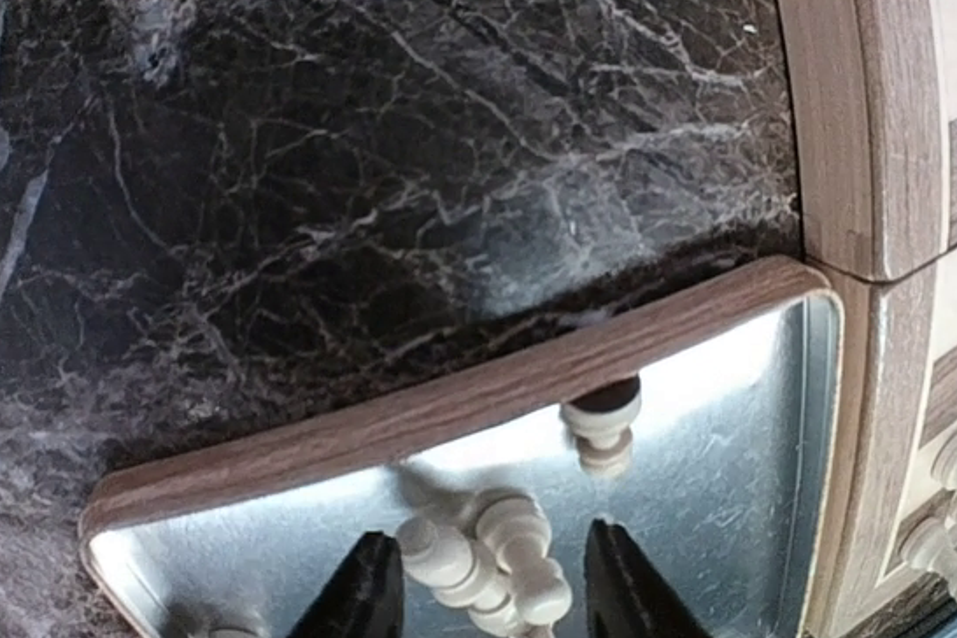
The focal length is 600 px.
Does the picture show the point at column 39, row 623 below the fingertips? Yes.
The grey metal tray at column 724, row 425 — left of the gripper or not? No.
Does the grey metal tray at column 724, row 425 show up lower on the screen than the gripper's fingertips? No.
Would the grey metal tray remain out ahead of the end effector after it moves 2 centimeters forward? Yes.
